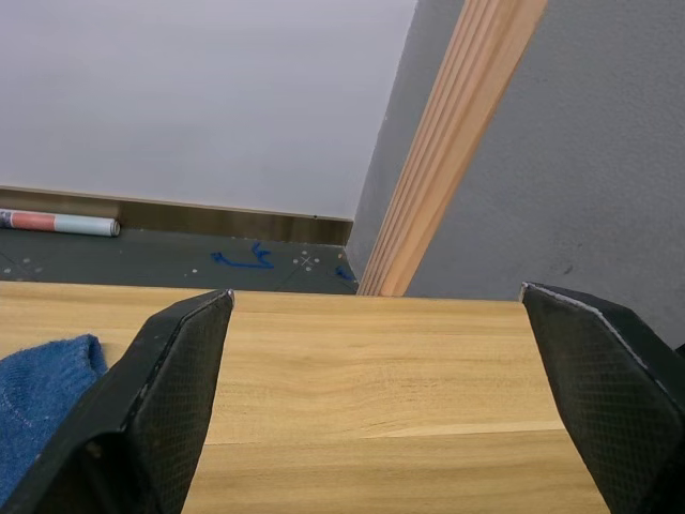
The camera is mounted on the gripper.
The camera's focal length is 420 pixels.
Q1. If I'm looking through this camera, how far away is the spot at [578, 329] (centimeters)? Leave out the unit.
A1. 8.1

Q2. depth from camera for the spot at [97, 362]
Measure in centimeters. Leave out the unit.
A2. 24.4

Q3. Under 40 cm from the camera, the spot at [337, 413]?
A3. yes

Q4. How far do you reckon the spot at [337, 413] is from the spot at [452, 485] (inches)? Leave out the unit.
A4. 2.9

